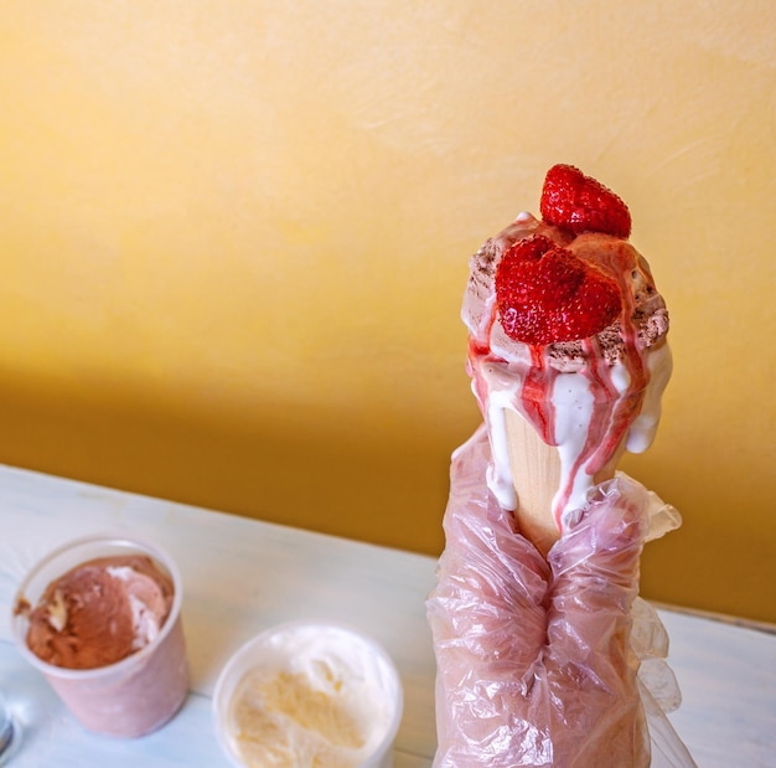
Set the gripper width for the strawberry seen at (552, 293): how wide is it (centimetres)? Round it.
About 4 centimetres
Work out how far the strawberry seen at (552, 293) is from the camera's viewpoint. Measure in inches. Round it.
About 17 inches
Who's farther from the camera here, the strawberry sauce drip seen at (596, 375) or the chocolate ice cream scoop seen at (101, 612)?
The chocolate ice cream scoop
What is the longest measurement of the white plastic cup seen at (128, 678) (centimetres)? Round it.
About 10 centimetres
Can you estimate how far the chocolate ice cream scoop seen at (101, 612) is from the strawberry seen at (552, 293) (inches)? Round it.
About 14 inches
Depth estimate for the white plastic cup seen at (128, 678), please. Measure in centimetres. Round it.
About 66 centimetres
